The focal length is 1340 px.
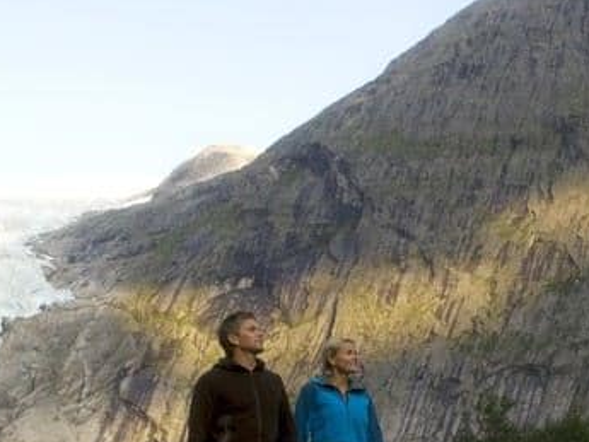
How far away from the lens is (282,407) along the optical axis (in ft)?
32.7

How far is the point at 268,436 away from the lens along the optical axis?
31.8 ft

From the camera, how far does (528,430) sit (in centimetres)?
4540

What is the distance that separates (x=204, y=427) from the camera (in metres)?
9.55

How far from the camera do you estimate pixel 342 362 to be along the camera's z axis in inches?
394

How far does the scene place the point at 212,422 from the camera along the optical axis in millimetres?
9603
